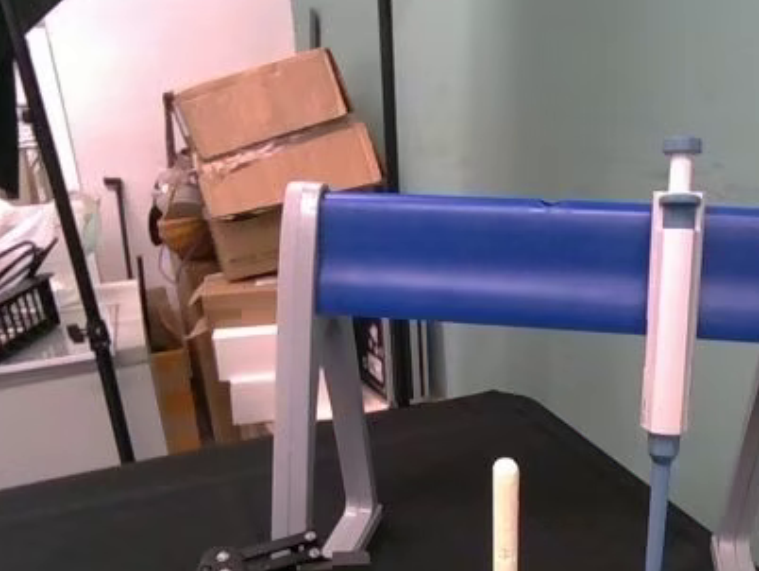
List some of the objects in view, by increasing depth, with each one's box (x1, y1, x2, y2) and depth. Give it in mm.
cardboard box: [174, 49, 349, 159]; 1639 mm
cardboard box: [198, 119, 381, 225]; 1665 mm
cardboard box: [191, 274, 278, 329]; 1675 mm
cardboard box: [208, 208, 281, 280]; 1711 mm
cardboard box: [151, 348, 200, 454]; 2057 mm

